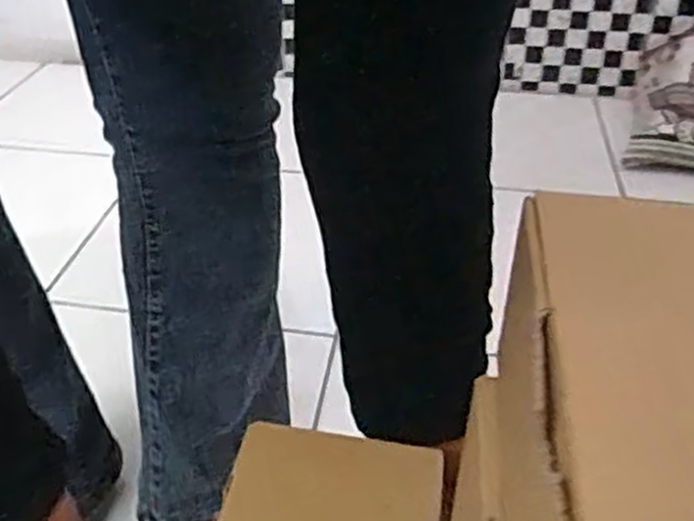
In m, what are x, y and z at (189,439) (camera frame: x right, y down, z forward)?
(-0.135, 0.147, 0.660)

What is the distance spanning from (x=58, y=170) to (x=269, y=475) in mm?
785

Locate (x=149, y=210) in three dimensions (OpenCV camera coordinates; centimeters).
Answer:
(-14.4, -3.7, 54.9)

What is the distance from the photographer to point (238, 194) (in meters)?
0.57

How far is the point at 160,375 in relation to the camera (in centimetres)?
62.7

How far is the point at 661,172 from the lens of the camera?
4.459 ft

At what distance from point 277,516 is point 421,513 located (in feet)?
0.23

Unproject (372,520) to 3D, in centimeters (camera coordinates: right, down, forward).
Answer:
(1.0, 12.1, 38.2)

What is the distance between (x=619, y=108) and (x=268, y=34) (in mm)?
1155

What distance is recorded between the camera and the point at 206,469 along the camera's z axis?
0.68 metres

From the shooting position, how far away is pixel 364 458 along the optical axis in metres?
0.40

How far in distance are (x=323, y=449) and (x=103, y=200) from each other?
0.83 m

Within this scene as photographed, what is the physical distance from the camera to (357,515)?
38.4 centimetres

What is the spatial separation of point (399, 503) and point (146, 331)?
0.987 ft

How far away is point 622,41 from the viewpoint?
4.924ft

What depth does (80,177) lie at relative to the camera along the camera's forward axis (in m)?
1.08

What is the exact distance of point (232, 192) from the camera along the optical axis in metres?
0.56
